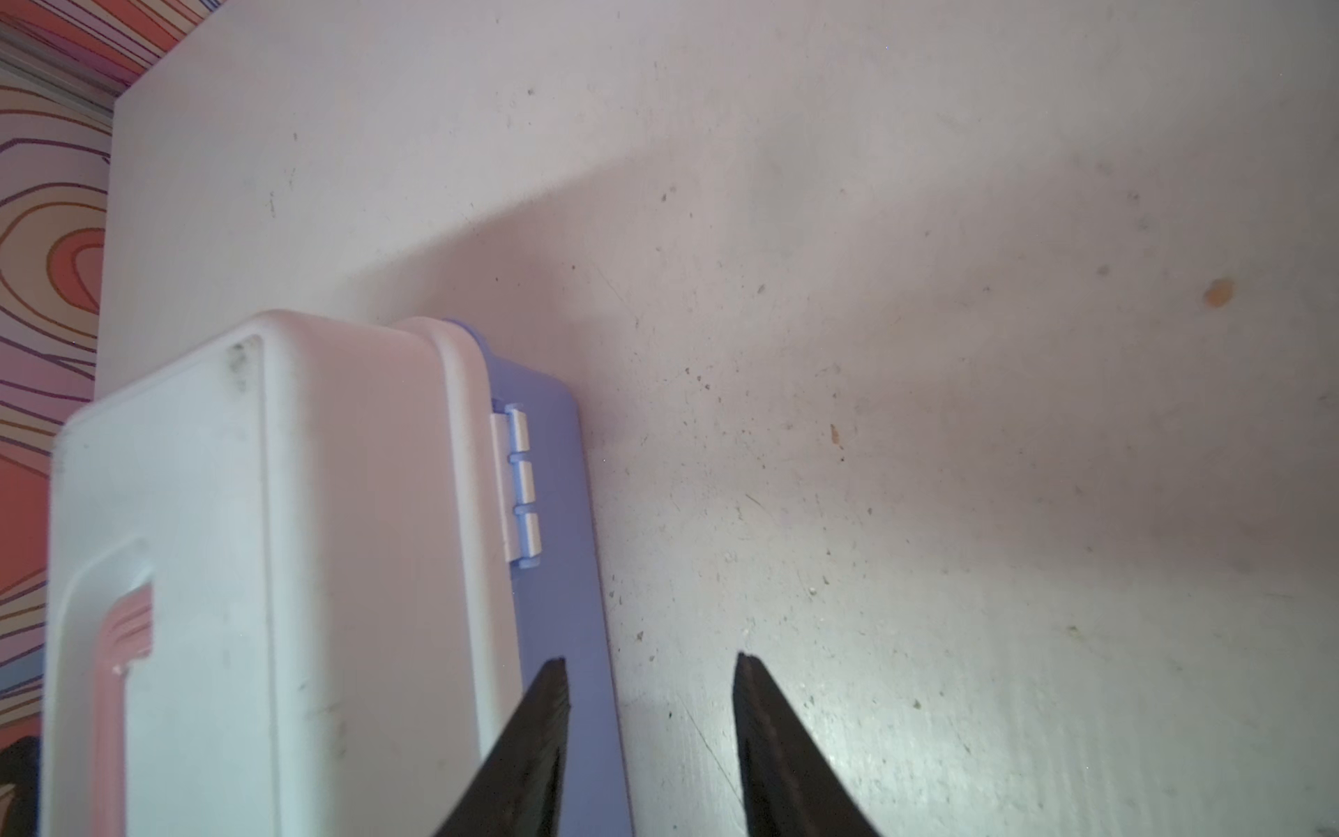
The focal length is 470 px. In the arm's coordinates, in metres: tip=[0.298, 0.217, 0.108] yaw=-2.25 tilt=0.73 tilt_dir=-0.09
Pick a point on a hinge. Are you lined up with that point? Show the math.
Hinge: at (521, 486)
Spot straight below the gripper: (753, 582)
Offset right in the image ≈ -0.061 m
Offset up in the image ≈ 0.037 m
Image right, in the arm's axes = (cos(yaw), sin(yaw)) = (cos(-2.25), sin(-2.25)) = (-0.628, -0.778)
Image up, in the arm's axes = (-sin(yaw), cos(yaw)) = (0.778, -0.628)
Move = offset right · image right + offset up · image up = -0.061 · (-0.628, -0.778) + 0.037 · (0.778, -0.628) = (0.067, 0.024) m
Target = tip + move = (0.298, 0.217) + (0.067, 0.024) = (0.365, 0.241) m
Distance to move = √(0.067² + 0.024²) = 0.071 m
Lined up (within 0.02 m)? 0.071 ≥ 0.02, so no
